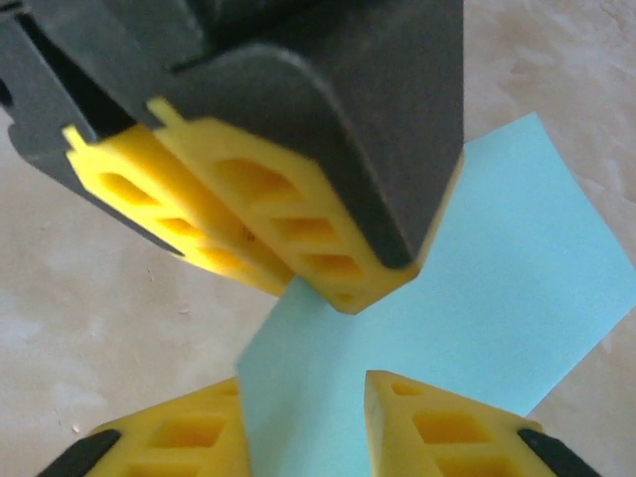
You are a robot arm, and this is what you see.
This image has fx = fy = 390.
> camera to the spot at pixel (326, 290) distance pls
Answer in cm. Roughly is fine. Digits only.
8
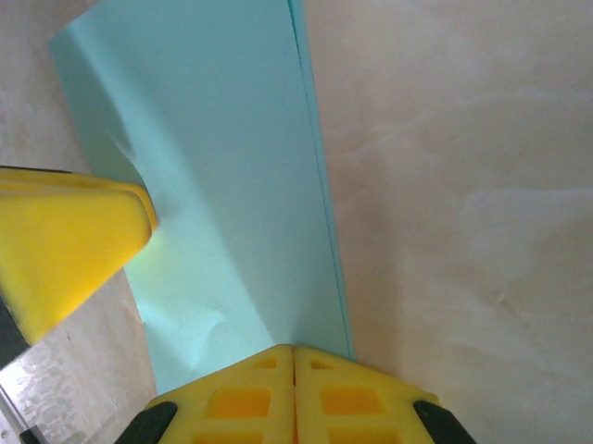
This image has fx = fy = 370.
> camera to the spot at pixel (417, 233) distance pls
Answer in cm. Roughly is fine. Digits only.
6
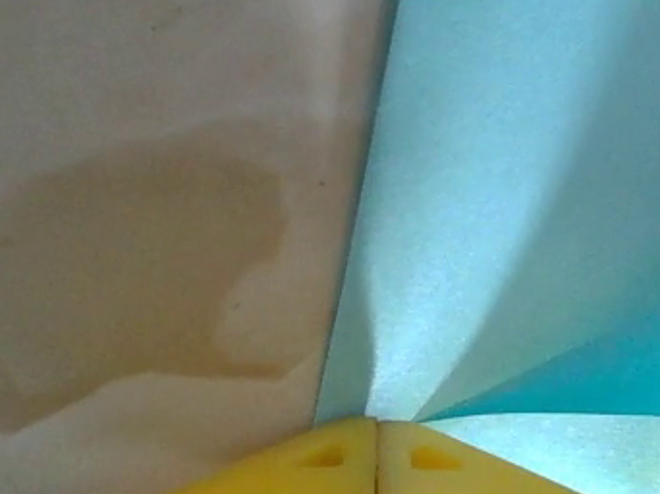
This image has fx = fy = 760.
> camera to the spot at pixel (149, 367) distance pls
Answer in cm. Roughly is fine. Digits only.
7
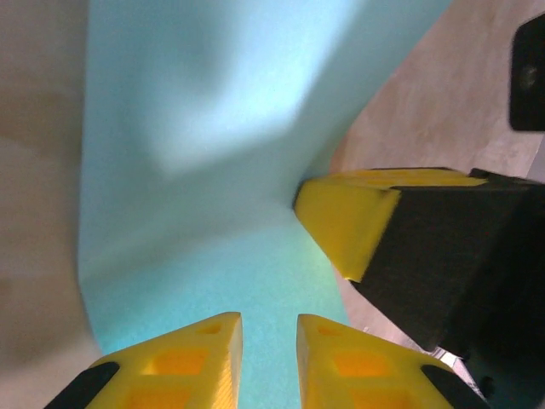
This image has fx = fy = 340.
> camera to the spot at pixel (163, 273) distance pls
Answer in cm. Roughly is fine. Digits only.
10
